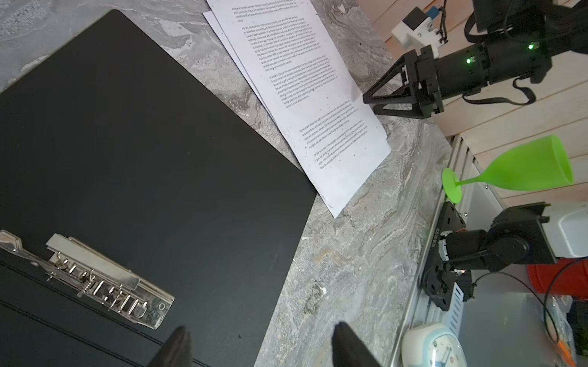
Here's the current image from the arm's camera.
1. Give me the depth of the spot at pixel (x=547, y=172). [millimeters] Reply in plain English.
Close to 478 mm.
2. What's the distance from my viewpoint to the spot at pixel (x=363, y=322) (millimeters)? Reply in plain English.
The camera is 360 mm from the spot at pixel (x=363, y=322).
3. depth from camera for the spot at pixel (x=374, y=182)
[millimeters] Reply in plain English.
Depth: 451 mm.
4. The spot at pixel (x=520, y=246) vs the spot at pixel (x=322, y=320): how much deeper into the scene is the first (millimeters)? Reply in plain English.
Around 94 mm deeper.
